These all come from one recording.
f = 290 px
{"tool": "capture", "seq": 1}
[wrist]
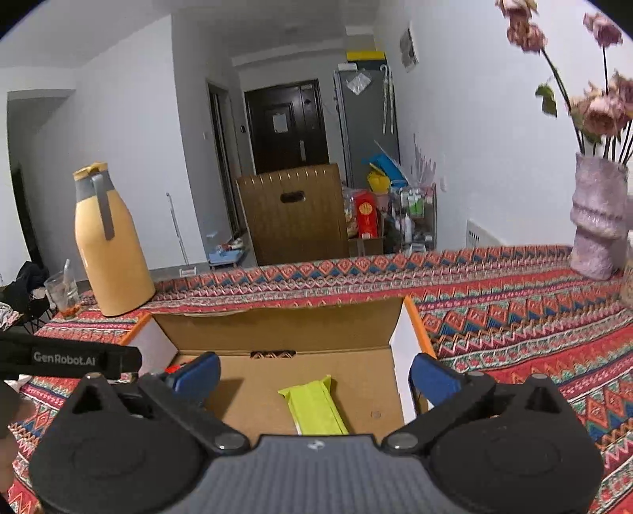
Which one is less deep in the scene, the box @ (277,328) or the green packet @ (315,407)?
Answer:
green packet
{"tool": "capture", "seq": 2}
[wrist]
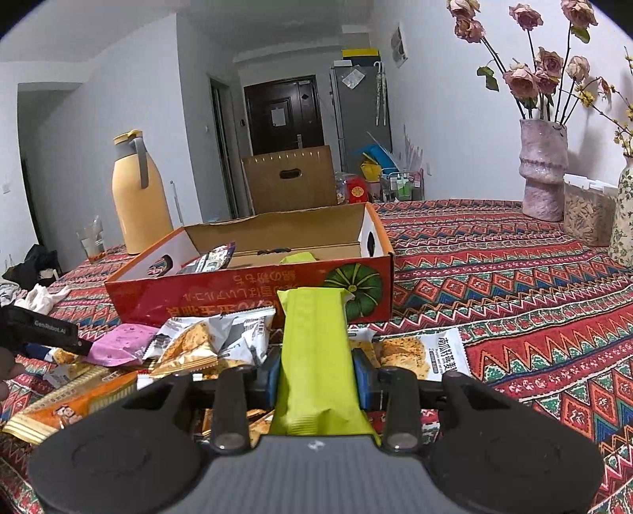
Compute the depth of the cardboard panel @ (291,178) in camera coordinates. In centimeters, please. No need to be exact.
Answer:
121
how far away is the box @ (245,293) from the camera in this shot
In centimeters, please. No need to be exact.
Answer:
27
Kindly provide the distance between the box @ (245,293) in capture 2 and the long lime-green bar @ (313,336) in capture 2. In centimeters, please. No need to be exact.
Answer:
15
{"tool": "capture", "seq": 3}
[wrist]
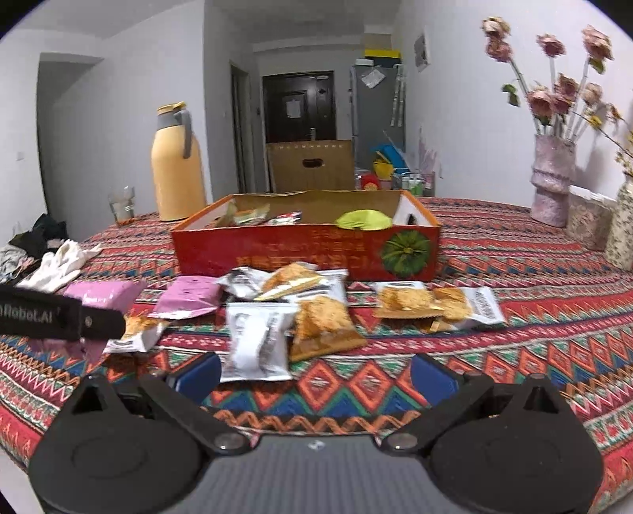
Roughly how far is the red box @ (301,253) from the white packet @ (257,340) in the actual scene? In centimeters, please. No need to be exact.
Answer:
15
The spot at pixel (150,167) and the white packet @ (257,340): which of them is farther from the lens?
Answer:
spot at pixel (150,167)
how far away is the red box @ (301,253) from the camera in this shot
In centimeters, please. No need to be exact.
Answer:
33
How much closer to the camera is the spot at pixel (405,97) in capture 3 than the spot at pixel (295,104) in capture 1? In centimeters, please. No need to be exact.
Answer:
147
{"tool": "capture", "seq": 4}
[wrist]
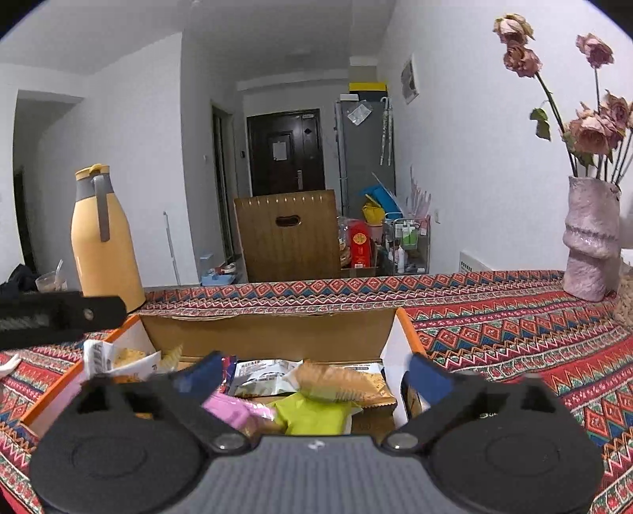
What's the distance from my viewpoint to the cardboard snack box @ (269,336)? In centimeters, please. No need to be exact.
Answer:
32
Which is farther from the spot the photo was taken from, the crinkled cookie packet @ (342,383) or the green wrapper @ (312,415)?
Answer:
crinkled cookie packet
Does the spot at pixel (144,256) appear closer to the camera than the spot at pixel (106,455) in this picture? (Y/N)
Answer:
N.
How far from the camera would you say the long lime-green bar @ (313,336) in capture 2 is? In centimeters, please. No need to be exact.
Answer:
13
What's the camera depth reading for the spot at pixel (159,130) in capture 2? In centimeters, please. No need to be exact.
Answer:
233
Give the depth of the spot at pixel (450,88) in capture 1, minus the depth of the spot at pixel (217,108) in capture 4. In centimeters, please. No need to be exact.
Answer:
-189
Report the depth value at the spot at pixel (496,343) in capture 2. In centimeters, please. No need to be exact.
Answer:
22
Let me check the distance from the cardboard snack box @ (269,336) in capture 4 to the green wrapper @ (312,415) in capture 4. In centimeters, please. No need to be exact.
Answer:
15
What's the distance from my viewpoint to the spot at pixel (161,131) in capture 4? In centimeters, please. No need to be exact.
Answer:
222
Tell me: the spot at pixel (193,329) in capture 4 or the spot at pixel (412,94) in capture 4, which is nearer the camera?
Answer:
spot at pixel (193,329) in capture 4
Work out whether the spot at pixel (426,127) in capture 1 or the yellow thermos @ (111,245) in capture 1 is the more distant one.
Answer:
spot at pixel (426,127) in capture 1
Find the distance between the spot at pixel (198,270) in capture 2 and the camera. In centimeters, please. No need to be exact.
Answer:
38
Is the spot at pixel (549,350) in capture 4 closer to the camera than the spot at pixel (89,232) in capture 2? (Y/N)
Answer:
Y.
